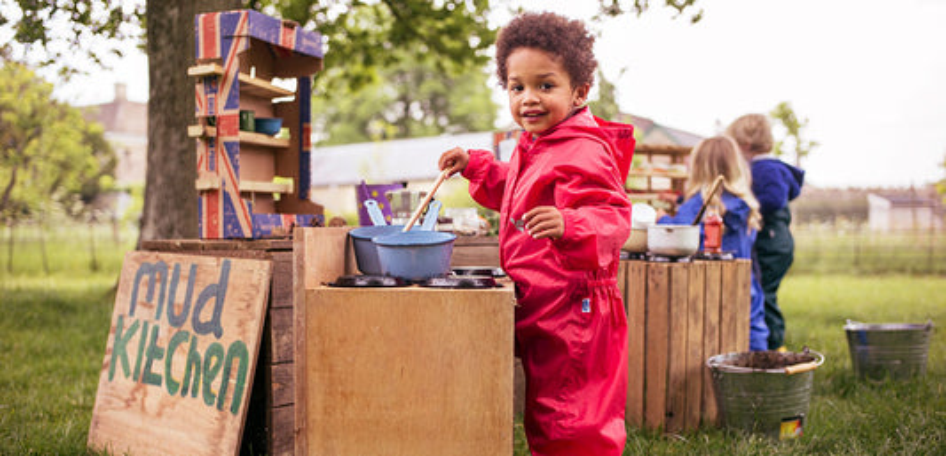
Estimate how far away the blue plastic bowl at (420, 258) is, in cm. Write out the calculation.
Edge pixels: (373, 239), (456, 238)
True size ≈ 24.5 cm
Apparent size = √((456 − 373)² + (239 − 238)²) = 83 px
Focal length ≈ 750 px
Depth = focal length × true size / apparent size = 750 × 24.5 / 83 = 221.4 cm
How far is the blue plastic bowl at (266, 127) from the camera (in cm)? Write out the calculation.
Edge pixels: (254, 126), (282, 126)
True size ≈ 14.1 cm
Apparent size = 282 − 254 = 28 px
Depth = focal length × true size / apparent size = 750 × 14.1 / 28 = 377.7 cm
